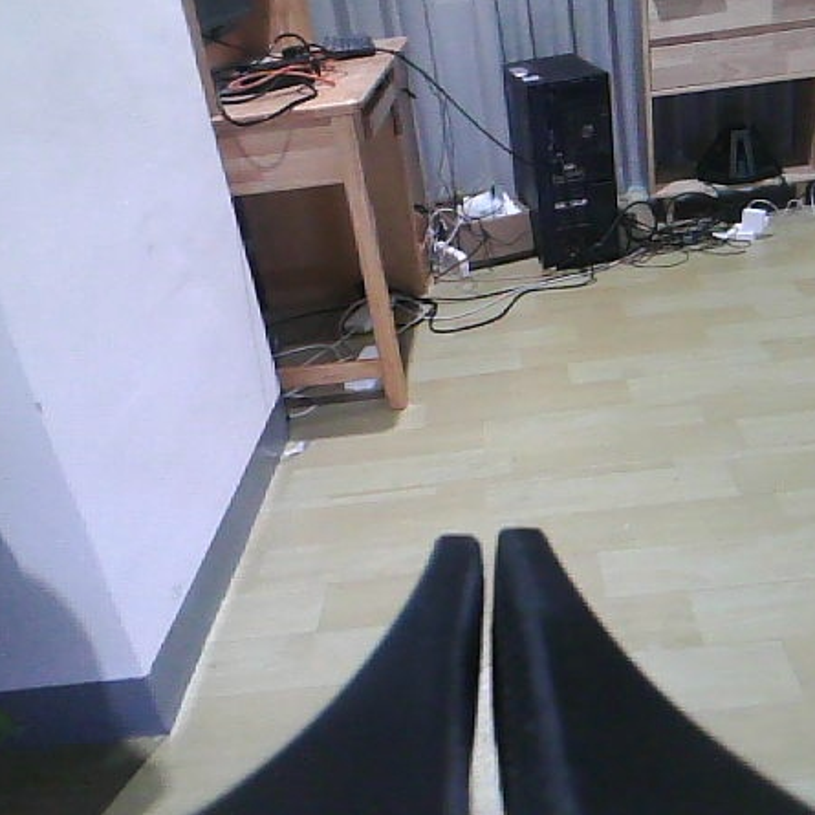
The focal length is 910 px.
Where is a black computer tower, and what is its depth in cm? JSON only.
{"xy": [555, 96], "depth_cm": 267.3}
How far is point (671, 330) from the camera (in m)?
2.40
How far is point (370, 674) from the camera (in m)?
0.08
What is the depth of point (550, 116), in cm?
269.6
